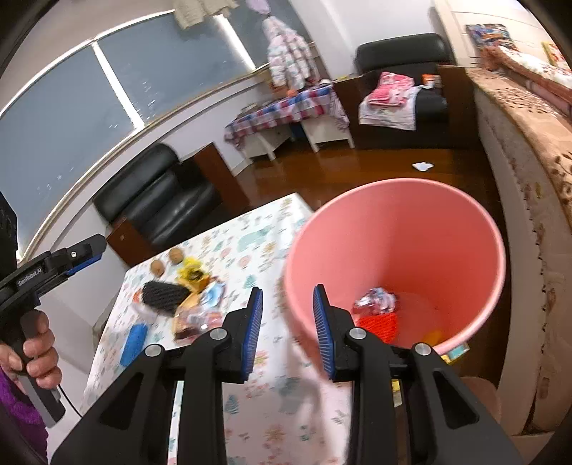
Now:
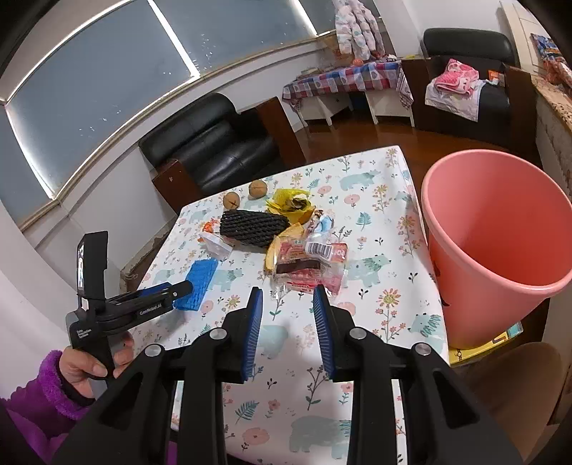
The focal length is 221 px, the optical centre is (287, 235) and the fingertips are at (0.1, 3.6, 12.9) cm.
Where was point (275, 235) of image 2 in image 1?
[177, 305]
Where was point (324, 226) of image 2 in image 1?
[213, 294]
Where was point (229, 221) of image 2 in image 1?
[147, 293]
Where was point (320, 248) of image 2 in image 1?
[197, 319]
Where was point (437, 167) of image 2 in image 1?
[316, 217]
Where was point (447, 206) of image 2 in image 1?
[339, 252]
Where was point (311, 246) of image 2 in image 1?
[191, 319]
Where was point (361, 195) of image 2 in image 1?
[252, 255]
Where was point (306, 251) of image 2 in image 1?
[189, 323]
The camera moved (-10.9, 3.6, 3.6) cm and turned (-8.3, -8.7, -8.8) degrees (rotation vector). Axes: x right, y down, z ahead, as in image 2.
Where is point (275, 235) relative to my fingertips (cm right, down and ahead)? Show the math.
Same point in image 1: (177, 305)
Lens distortion: too large to triangulate
Depth ≈ 28.0 cm
Right of the camera = (x - centre x) × depth / focal length = (275 - 287) × 28.0 / 221 = -1.5 cm
Down from the camera = (y - centre y) × depth / focal length = (235 - 235) × 28.0 / 221 = 0.0 cm
Offset = (right, down, depth) - fingertips = (-1.5, 0.0, 28.0) - (0.1, 3.6, 12.9) = (-1.6, -3.6, 15.1) cm
Is that point where the fingertips would close? no
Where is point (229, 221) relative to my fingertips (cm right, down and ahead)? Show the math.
Same point in image 1: (147, 293)
Lens distortion: too large to triangulate
Depth ≈ 31.4 cm
Right of the camera ≈ -8.4 cm
Down from the camera ≈ -2.0 cm
Offset = (right, down, depth) - fingertips = (-8.4, -2.0, 31.4) - (0.1, 3.6, 12.9) = (-8.5, -5.6, 18.5) cm
Is that point where the fingertips would close? no
